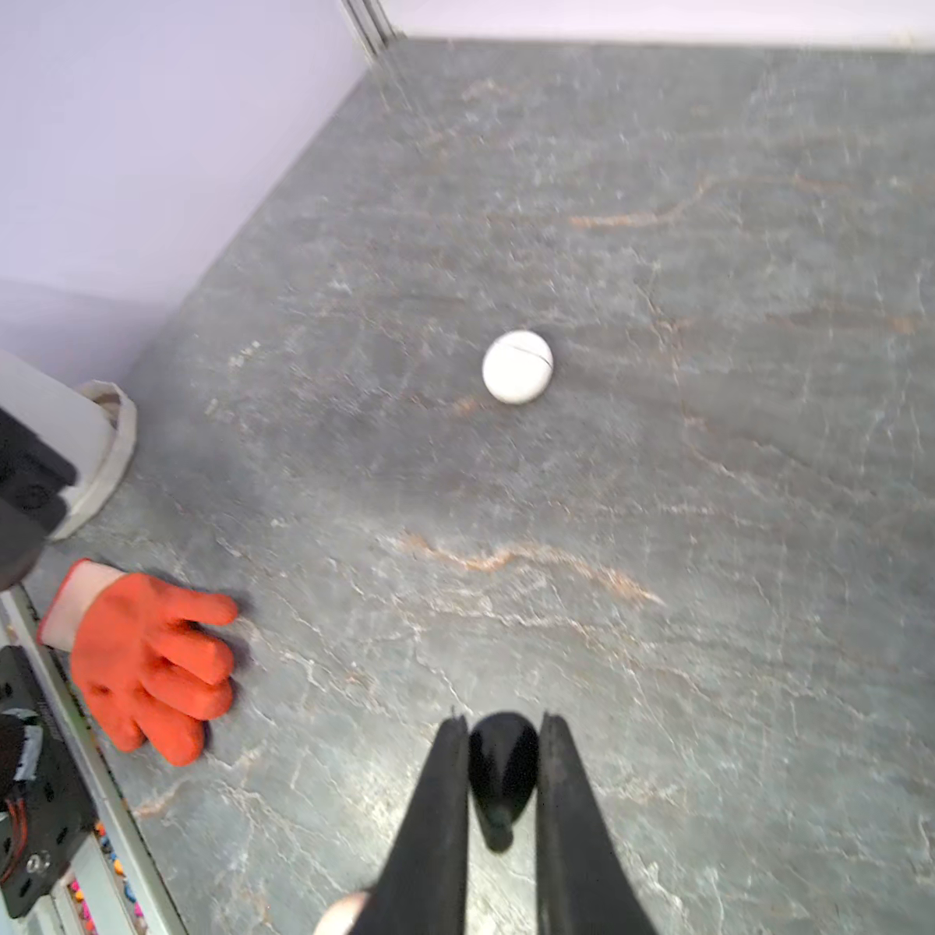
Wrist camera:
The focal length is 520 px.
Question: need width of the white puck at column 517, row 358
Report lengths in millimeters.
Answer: 50

